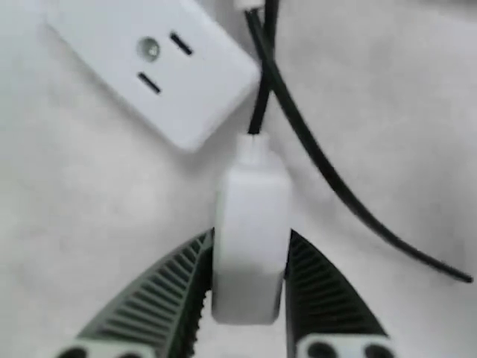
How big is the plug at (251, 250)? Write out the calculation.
True span ≈ 5.6 cm
Edge pixels: (246, 324), (259, 135)
Span in the image = √((259 − 246)² + (324 − 135)²) = 189 px
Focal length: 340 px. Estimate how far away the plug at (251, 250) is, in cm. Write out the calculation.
Depth = focal length × true span / span in the image = 340 × 5.6 / 189 = 10.1 cm
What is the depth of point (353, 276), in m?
0.124
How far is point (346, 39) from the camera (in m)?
0.086
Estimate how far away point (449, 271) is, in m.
0.122
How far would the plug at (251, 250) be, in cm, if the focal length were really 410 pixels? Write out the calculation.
Depth = focal length × true span / span in the image = 410 × 5.6 / 189 = 12.1 cm
